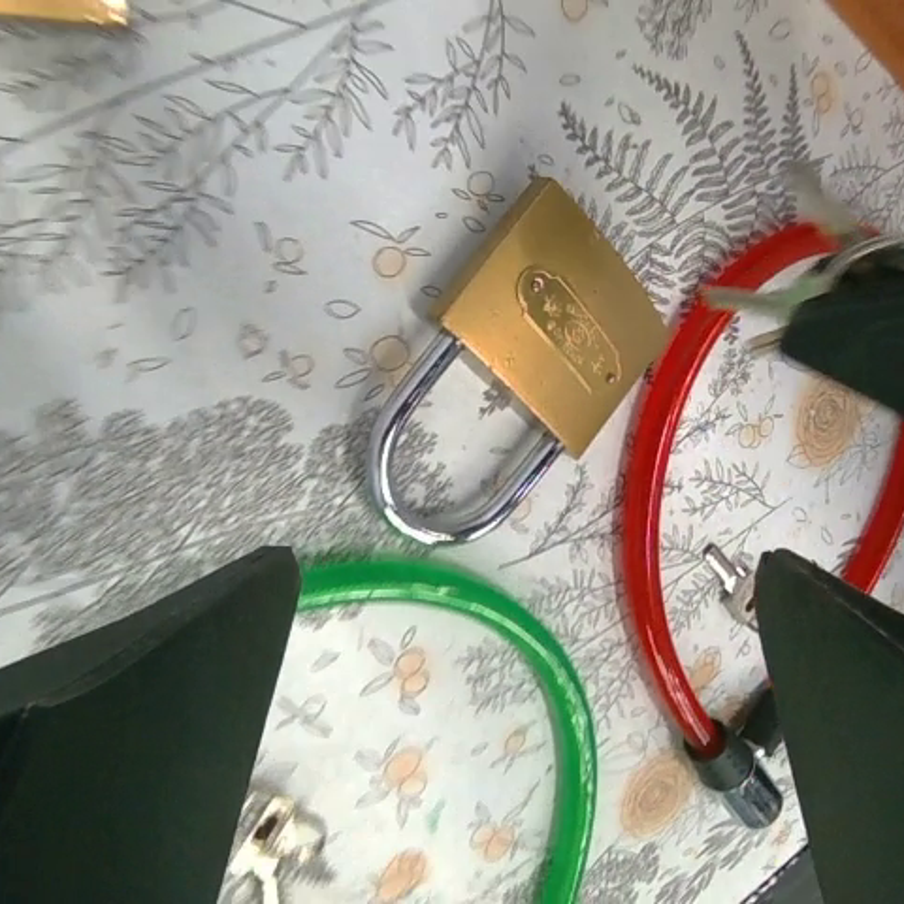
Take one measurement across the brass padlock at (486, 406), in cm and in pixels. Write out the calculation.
True span: about 10.0 cm
Opposite edges: (393, 526), (611, 247)
Apparent span = sqrt((611 - 393)^2 + (526 - 247)^2) = 354 px
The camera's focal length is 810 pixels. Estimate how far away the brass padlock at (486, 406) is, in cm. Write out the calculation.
Depth = focal length * true span / apparent span = 810 * 10.0 / 354 = 22.9 cm
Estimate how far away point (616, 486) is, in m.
0.277
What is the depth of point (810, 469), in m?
0.336
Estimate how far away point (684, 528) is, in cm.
30.2
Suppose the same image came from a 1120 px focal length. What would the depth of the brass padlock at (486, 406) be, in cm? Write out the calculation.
Depth = focal length * true span / apparent span = 1120 * 10.0 / 354 = 31.6 cm
